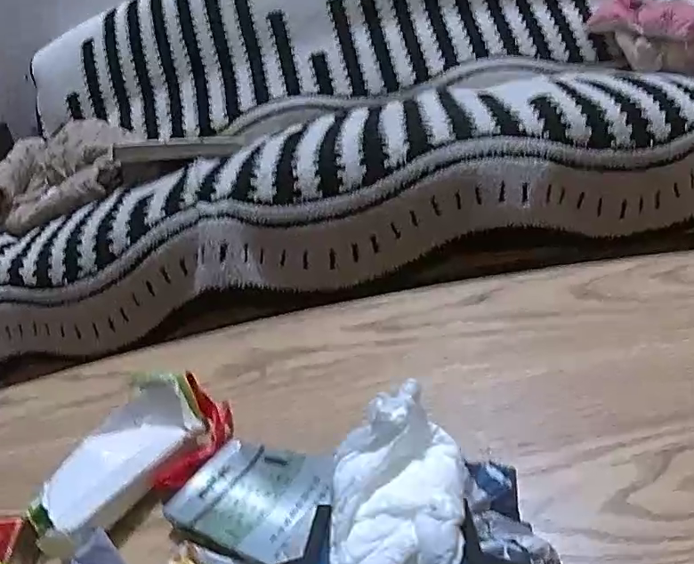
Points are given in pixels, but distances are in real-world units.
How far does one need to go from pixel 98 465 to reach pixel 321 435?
0.121 metres

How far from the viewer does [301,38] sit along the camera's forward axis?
115.4 cm

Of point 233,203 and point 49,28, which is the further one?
point 49,28

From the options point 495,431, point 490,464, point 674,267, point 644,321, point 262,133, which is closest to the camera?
point 490,464

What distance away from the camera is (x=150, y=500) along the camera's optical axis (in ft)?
0.864

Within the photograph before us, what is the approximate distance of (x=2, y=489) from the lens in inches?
12.19

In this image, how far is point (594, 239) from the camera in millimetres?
720

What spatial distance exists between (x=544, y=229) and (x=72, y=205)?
2.695ft

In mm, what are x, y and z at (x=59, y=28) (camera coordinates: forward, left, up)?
(1303, 829, 774)

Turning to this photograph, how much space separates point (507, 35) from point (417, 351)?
1.025m

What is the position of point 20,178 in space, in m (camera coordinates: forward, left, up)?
(1.034, 0.711, 0.259)

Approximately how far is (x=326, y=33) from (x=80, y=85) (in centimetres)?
62.5

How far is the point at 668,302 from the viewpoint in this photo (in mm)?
299

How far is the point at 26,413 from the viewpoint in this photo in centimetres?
39.8

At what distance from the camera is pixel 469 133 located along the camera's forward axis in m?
0.719

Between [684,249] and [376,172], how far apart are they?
0.474 meters

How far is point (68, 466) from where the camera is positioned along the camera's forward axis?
25.3cm

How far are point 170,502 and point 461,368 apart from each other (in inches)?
6.72

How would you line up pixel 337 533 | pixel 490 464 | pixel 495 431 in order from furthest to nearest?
pixel 495 431
pixel 490 464
pixel 337 533

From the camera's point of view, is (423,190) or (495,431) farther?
(423,190)

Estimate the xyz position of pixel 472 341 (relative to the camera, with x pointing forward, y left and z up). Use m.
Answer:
(0.316, -0.074, -0.034)

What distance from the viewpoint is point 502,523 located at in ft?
0.533

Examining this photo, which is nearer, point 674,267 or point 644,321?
point 644,321
